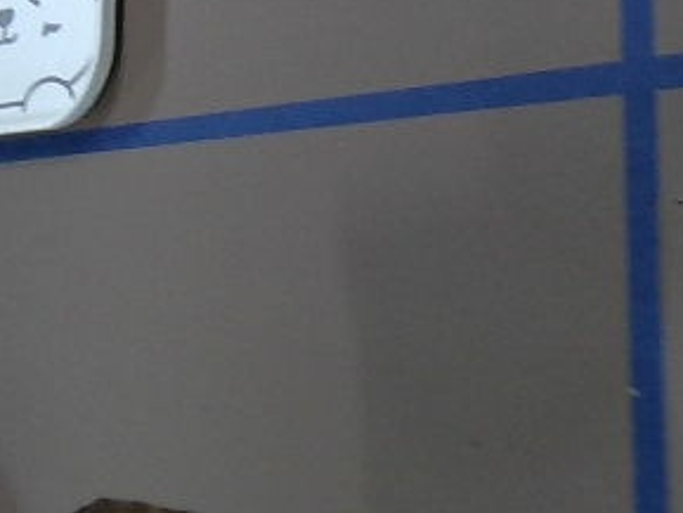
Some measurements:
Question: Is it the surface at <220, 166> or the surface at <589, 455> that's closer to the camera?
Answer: The surface at <589, 455>

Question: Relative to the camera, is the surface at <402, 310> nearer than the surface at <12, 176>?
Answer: Yes

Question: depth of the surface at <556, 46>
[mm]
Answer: About 340 millimeters

